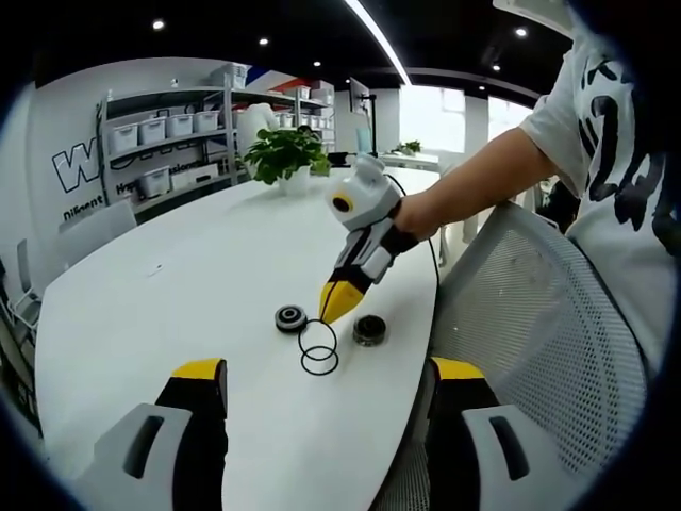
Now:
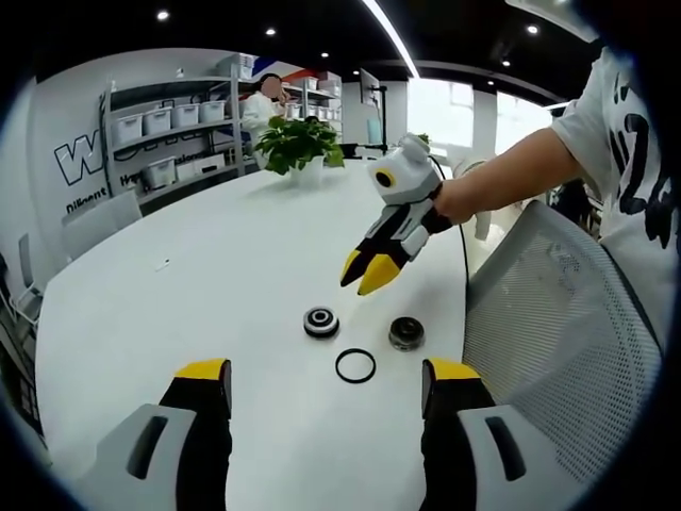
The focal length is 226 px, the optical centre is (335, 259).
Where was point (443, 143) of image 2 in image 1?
[435, 149]
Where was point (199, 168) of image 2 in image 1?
[193, 178]
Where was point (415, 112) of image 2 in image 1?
[407, 119]
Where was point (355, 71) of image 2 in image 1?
[347, 80]
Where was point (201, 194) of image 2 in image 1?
[194, 203]
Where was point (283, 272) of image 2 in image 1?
[262, 275]
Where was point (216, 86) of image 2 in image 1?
[210, 96]
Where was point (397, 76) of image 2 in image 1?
[389, 83]
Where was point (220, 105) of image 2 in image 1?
[214, 115]
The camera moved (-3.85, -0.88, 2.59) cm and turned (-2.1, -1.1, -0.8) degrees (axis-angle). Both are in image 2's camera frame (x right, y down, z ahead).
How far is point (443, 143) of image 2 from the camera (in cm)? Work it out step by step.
Same point in image 1: (435, 149)
Lens distortion: too large to triangulate
Estimated depth ≈ 445.5 cm
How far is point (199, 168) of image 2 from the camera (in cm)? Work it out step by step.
Same point in image 1: (193, 178)
Lens distortion: too large to triangulate
Estimated depth ≈ 205.3 cm
